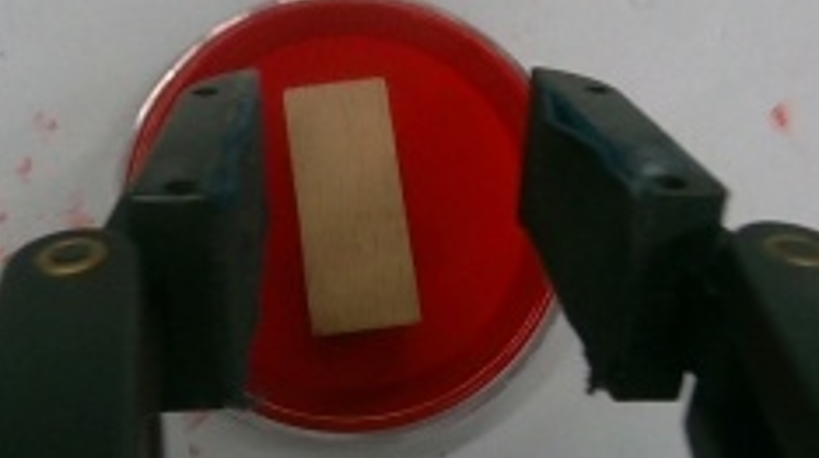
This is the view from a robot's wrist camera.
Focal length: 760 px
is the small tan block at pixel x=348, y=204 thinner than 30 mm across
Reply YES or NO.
YES
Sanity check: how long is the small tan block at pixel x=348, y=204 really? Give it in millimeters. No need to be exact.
34
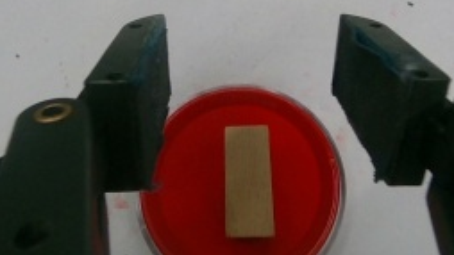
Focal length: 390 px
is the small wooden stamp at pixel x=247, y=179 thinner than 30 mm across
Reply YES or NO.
YES
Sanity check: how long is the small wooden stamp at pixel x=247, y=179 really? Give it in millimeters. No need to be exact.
35
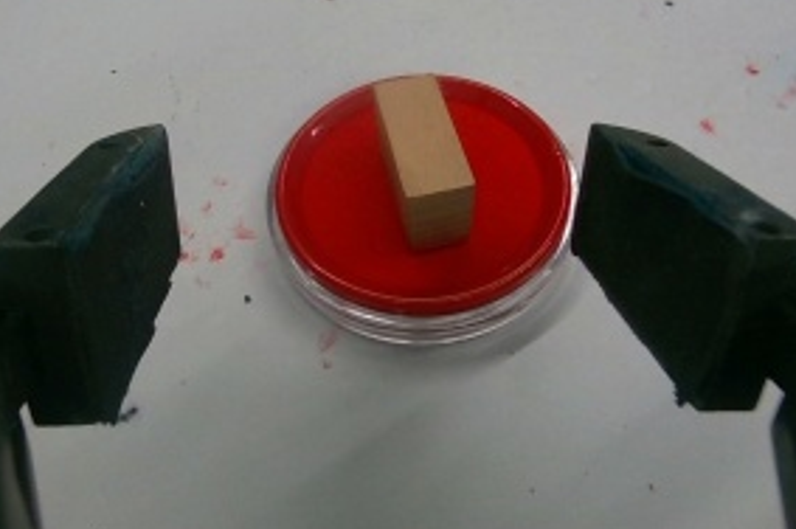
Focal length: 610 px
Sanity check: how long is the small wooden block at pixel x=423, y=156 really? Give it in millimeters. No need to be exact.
41
